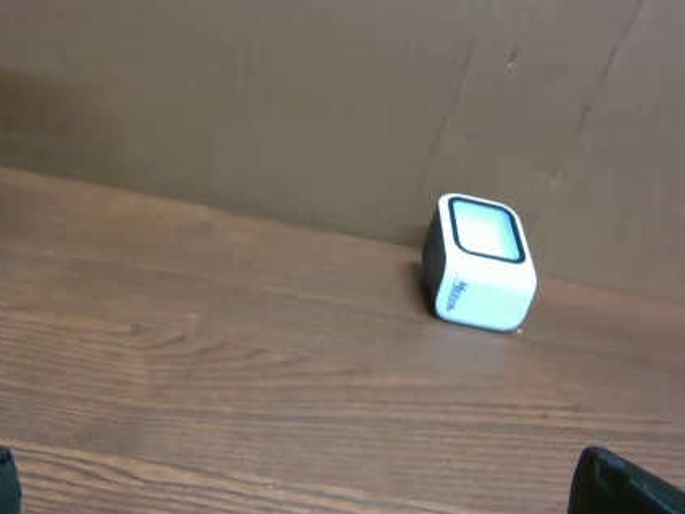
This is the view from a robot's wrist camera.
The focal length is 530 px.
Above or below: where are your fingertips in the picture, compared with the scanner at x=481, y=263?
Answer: below
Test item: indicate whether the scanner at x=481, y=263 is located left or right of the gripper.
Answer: right
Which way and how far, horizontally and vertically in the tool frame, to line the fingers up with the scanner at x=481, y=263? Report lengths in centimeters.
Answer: right: 17.7, down: 11.5
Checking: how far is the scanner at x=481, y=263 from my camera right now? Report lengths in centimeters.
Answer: 47.8
